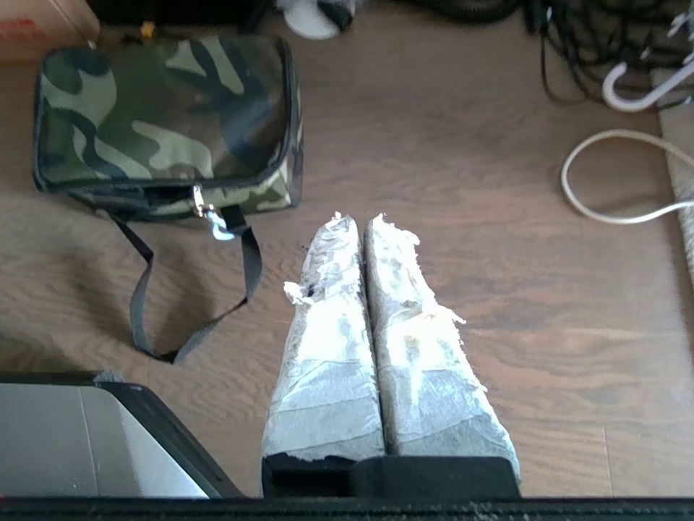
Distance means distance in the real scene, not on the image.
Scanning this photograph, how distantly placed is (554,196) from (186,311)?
572 mm

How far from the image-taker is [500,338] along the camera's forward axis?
66.1cm

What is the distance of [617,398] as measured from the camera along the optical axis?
2.111 feet

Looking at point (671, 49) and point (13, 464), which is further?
point (671, 49)

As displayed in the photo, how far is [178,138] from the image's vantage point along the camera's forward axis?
1.800 feet

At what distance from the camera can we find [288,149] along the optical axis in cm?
55.4

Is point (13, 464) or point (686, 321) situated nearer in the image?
point (13, 464)

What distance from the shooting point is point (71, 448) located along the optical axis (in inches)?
15.28

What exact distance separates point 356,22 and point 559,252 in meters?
0.497

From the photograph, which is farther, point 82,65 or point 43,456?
point 82,65

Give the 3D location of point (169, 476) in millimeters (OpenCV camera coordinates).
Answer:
(-154, 187, 391)

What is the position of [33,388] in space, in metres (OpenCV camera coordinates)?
(-0.280, 0.114, 0.397)

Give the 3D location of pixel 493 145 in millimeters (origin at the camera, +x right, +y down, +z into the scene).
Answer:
(224, -176, 731)

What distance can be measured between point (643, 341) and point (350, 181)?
469 mm

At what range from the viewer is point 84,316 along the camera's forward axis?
674 mm

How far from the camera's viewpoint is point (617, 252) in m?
0.690

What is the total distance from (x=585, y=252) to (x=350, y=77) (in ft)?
1.480

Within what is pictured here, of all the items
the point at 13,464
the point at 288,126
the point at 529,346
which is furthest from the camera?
the point at 529,346

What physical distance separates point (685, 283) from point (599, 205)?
0.156 meters

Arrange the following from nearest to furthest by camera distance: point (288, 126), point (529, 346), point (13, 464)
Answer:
point (13, 464), point (288, 126), point (529, 346)

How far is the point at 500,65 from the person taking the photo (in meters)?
0.765

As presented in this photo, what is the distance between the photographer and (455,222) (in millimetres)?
703

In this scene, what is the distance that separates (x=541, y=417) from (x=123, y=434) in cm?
52.1
